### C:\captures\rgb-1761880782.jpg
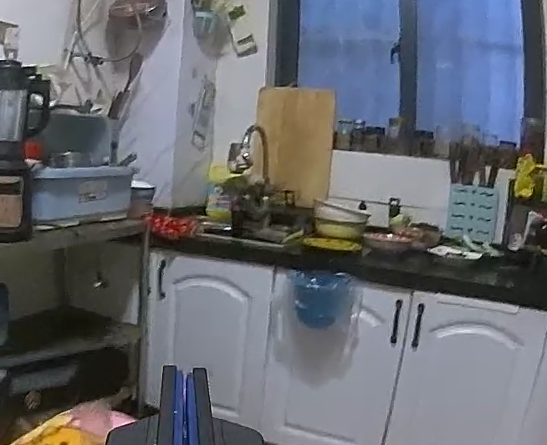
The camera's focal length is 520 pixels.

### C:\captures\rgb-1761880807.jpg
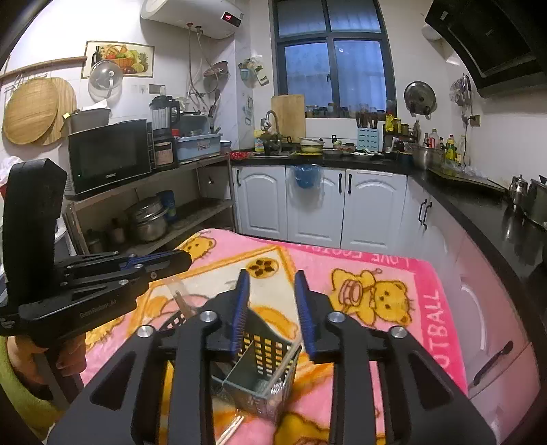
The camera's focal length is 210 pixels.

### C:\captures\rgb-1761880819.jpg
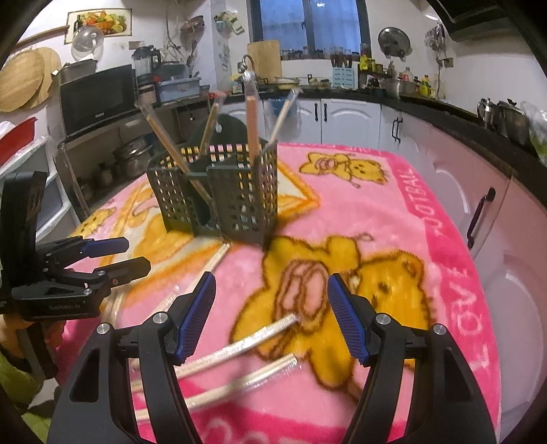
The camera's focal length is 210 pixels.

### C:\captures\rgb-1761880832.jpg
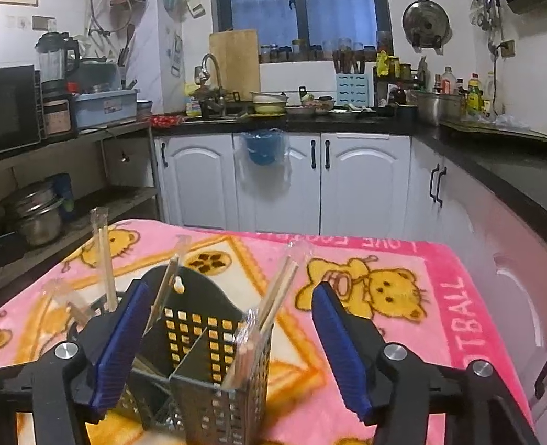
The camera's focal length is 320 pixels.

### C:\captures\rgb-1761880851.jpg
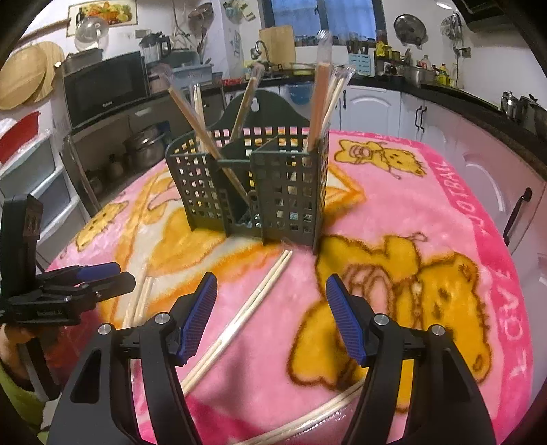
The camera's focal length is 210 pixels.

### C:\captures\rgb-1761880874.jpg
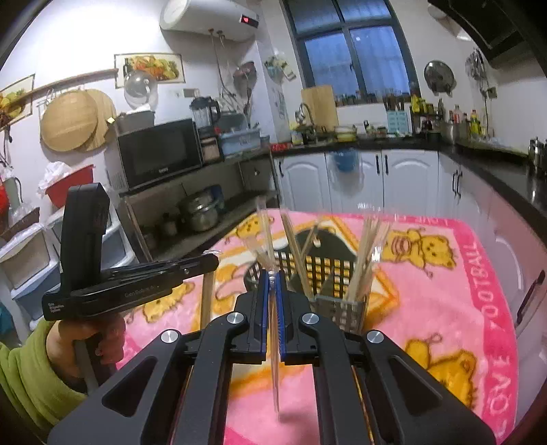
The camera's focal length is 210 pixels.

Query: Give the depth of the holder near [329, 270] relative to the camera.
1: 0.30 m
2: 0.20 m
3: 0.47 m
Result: 1: 0.30 m
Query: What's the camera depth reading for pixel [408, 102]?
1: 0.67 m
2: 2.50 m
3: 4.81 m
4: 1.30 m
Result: 4: 1.30 m
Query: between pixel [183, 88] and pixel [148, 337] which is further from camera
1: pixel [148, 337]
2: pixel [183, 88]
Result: 2: pixel [183, 88]
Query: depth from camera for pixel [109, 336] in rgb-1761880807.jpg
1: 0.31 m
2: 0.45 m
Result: 1: 0.31 m
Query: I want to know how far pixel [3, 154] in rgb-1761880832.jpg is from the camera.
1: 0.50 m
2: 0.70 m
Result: 2: 0.70 m
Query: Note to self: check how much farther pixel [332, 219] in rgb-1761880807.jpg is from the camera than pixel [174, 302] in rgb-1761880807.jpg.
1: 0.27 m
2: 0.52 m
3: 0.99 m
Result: 3: 0.99 m
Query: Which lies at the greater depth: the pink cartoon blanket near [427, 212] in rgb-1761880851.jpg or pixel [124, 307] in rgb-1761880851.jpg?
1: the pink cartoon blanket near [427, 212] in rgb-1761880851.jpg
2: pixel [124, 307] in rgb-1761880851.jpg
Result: 1: the pink cartoon blanket near [427, 212] in rgb-1761880851.jpg
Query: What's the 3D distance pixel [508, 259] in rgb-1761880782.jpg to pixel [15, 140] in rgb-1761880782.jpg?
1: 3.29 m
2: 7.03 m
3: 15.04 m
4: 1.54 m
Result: 4: 1.54 m
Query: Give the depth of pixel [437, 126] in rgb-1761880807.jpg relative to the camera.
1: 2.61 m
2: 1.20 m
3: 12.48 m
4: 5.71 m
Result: 2: 1.20 m
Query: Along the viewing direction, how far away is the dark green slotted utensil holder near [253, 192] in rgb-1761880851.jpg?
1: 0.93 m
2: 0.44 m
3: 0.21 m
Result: 3: 0.21 m
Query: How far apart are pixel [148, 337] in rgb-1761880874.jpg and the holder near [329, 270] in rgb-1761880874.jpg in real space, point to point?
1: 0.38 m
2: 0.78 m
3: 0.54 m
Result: 1: 0.38 m
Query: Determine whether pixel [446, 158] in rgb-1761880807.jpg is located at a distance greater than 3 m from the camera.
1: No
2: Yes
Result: 1: No
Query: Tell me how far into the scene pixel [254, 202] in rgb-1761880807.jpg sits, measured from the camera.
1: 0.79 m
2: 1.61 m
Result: 2: 1.61 m
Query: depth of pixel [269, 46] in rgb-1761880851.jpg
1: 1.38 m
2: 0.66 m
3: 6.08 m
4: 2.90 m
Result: 1: 1.38 m
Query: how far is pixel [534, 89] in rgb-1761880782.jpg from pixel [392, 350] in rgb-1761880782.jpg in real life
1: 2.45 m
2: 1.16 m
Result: 2: 1.16 m
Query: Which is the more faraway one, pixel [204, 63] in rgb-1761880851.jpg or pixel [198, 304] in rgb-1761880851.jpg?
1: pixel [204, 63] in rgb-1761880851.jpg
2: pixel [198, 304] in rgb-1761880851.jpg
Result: 1: pixel [204, 63] in rgb-1761880851.jpg
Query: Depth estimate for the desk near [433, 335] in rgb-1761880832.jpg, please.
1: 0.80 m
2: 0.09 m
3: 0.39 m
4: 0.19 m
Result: 3: 0.39 m
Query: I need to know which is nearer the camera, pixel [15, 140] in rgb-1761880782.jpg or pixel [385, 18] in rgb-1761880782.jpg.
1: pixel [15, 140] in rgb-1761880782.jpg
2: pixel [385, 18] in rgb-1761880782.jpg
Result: 1: pixel [15, 140] in rgb-1761880782.jpg
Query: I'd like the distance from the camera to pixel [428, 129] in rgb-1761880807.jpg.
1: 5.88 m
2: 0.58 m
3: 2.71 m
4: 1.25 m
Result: 4: 1.25 m
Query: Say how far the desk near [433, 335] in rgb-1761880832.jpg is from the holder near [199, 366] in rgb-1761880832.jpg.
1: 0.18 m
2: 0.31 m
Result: 2: 0.31 m
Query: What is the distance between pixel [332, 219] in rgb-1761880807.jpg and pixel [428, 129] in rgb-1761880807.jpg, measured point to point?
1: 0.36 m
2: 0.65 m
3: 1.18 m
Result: 3: 1.18 m
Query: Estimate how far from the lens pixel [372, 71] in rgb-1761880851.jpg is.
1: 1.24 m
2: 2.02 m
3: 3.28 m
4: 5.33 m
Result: 1: 1.24 m
